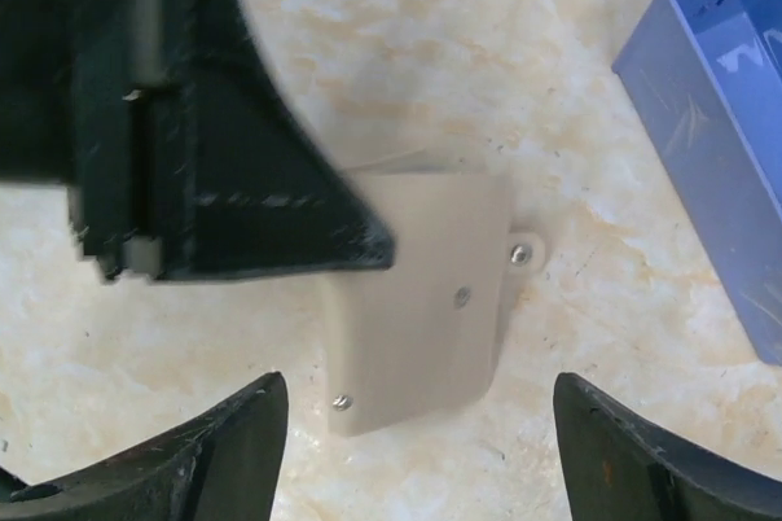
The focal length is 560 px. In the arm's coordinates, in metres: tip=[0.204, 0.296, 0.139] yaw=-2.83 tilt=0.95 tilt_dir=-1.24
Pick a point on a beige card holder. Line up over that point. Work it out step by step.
Beige card holder: at (411, 314)
Where the gripper would land: (428, 370)
Gap right in the picture ≈ -0.008 m
Gap up in the picture ≈ 0.022 m
Picture right, in the arm's axes = (cos(yaw), sin(yaw)) = (cos(-2.83), sin(-2.83)) = (-0.952, -0.307)
Picture up, in the arm's axes = (-sin(yaw), cos(yaw)) = (0.307, -0.952)
Move = gap right * picture right + gap up * picture up = -0.008 * (-0.952, -0.307) + 0.022 * (0.307, -0.952) = (0.014, -0.018) m
Goal = tip + move = (0.204, 0.296) + (0.014, -0.018) = (0.218, 0.278) m
Distance to move = sqrt(0.014^2 + (-0.018)^2) = 0.023 m
Already lined up (within 0.02 m)? 0.023 >= 0.02, so no
